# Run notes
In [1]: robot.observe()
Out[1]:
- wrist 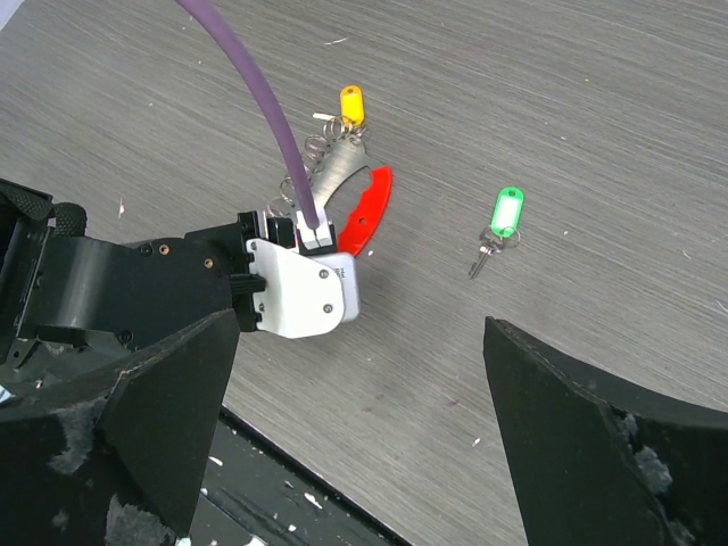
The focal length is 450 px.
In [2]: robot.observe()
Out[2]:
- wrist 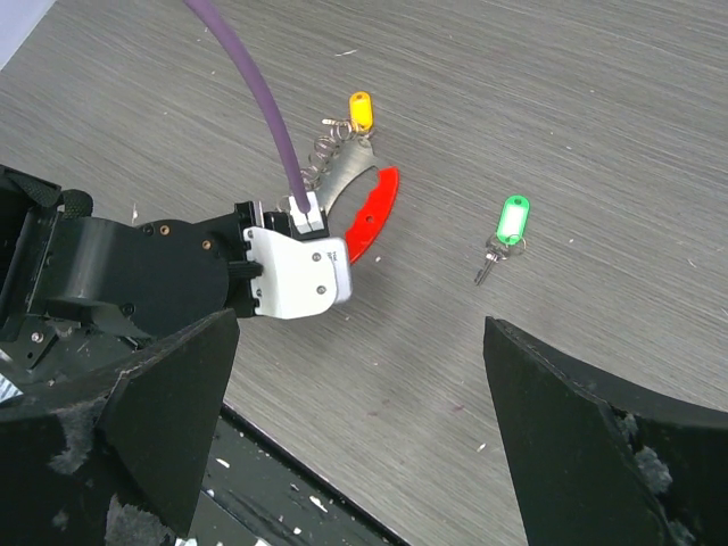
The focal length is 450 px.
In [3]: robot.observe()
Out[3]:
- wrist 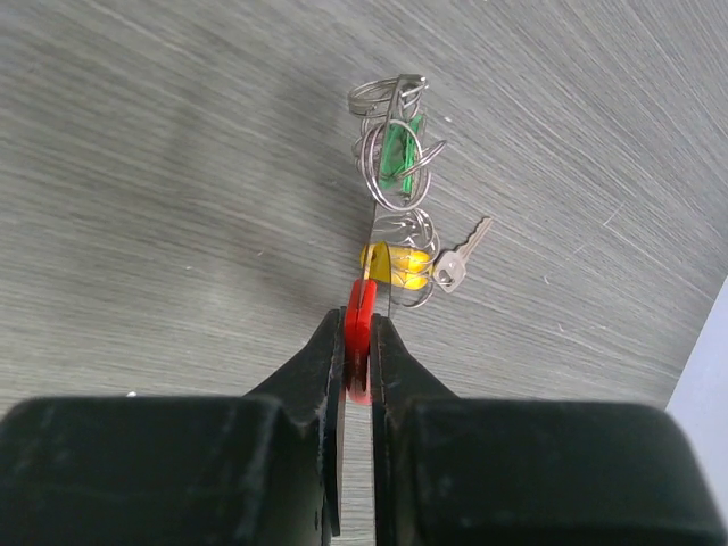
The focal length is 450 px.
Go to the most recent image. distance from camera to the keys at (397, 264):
23 centimetres.
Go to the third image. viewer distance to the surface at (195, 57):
17 centimetres.
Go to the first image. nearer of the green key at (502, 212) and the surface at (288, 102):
The green key at (502, 212).
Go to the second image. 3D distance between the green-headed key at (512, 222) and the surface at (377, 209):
13 centimetres.
